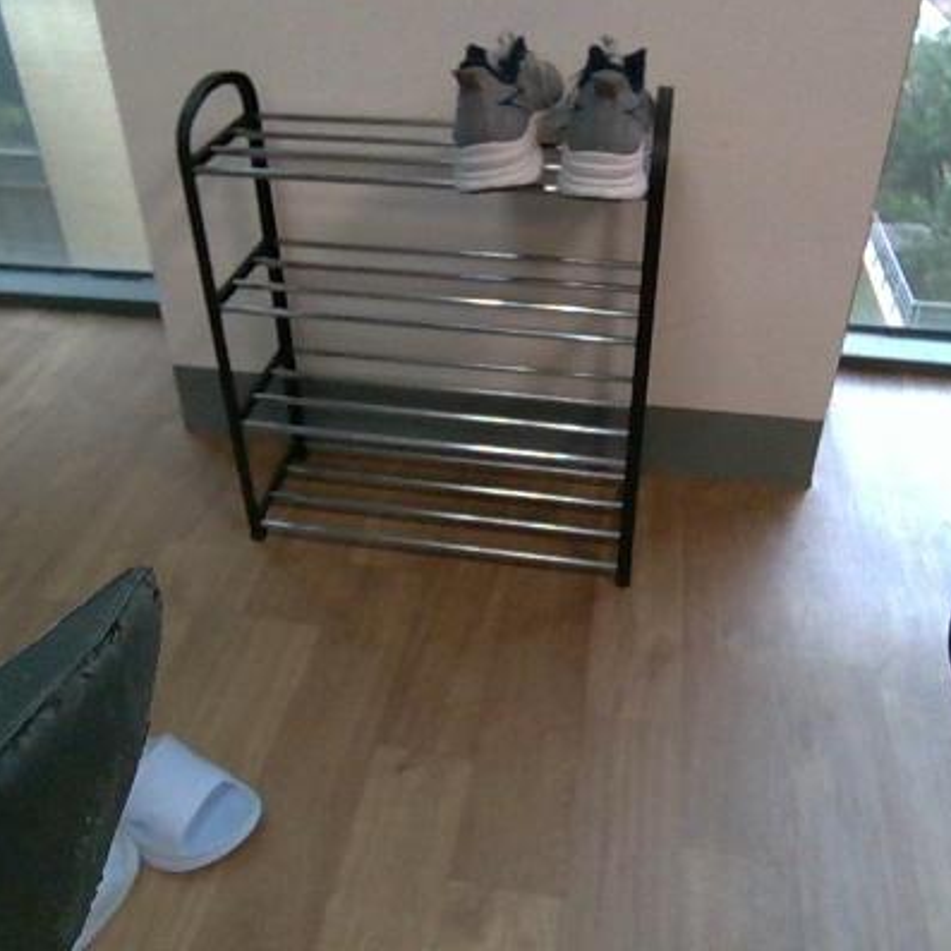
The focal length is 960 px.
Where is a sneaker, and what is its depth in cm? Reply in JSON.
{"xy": [509, 87], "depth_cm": 86.0}
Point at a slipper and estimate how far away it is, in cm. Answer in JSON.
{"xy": [188, 813], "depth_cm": 85.8}
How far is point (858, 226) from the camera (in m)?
1.09
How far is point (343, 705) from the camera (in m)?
1.00
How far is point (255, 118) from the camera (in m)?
1.09
